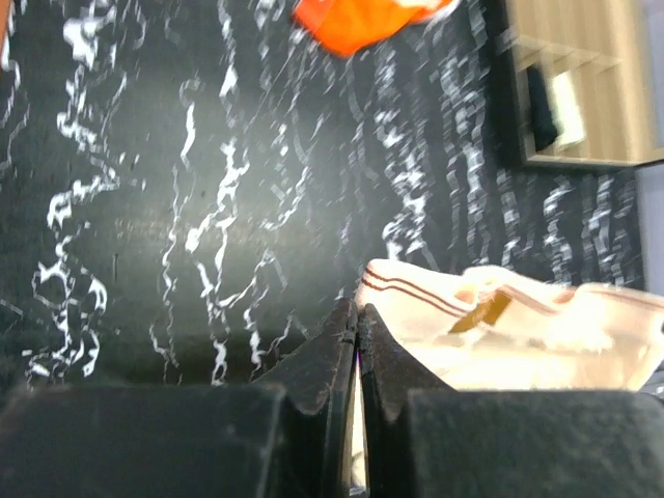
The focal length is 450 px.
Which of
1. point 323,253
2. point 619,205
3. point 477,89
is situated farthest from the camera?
point 619,205

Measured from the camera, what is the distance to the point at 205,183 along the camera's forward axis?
0.433 meters

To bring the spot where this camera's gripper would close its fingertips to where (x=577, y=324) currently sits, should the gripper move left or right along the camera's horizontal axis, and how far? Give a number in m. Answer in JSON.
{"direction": "right", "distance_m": 0.155}

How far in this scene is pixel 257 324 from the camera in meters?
0.442

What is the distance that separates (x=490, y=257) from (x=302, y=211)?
0.270m

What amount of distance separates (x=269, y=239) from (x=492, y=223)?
31.0 cm

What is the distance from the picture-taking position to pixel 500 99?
1.958 feet

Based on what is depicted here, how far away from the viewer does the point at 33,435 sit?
3.3cm

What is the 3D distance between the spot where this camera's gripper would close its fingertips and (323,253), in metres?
0.331

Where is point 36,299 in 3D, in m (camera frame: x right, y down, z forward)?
(-0.233, 0.040, 0.368)

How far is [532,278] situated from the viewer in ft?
2.020

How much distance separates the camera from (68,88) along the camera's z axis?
391mm

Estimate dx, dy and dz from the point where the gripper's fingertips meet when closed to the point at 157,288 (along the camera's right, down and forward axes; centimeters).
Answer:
(-16.2, 1.6, 25.7)

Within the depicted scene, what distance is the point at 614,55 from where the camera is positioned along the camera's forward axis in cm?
68.1

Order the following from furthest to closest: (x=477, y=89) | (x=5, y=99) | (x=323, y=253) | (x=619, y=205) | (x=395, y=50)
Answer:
(x=619, y=205)
(x=477, y=89)
(x=395, y=50)
(x=323, y=253)
(x=5, y=99)

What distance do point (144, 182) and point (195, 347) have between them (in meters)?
0.155

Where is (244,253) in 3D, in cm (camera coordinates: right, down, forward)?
(-8.4, 0.5, 44.3)

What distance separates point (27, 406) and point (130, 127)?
0.422 meters

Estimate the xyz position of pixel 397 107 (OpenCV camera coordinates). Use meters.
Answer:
(0.080, -0.171, 0.540)

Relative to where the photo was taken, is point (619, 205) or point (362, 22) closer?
point (362, 22)

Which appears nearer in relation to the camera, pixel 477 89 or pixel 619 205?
pixel 477 89

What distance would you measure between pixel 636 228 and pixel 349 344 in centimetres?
82.3

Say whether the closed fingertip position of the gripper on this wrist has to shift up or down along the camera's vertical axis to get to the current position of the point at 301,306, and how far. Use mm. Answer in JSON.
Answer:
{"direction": "down", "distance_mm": 40}

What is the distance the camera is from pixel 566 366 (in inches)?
11.73

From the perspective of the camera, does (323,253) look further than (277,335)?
Yes

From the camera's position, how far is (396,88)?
54.1 cm
